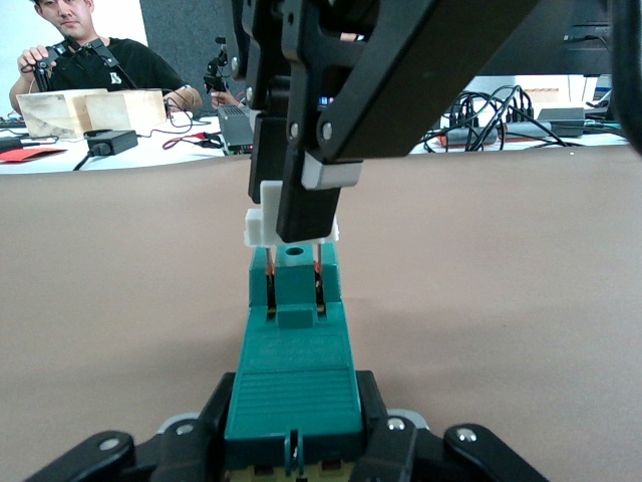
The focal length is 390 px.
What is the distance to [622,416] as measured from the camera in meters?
0.15

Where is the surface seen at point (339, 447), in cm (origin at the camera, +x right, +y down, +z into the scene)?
(0.4, 5.9, 11.3)

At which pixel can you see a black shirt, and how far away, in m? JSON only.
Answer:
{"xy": [94, 56], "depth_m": 1.754}

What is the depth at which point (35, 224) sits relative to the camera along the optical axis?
14.56 inches

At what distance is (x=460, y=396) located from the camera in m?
0.16

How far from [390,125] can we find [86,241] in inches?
12.09

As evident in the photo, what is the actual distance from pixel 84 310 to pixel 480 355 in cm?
22.3

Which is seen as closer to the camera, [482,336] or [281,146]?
[281,146]

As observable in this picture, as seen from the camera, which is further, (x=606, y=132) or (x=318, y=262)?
(x=606, y=132)

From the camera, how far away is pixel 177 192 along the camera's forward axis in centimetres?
44.7

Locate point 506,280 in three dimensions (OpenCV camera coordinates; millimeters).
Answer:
(115, 22, 246)

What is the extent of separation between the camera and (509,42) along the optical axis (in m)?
0.77

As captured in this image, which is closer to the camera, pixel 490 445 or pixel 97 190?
pixel 490 445

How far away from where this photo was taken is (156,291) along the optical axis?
248 millimetres

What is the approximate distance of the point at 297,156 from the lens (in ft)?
0.44

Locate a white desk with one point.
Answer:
(149, 146)

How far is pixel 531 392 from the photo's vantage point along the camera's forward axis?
16.3cm

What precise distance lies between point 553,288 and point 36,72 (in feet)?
5.25

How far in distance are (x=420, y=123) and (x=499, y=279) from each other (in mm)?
163
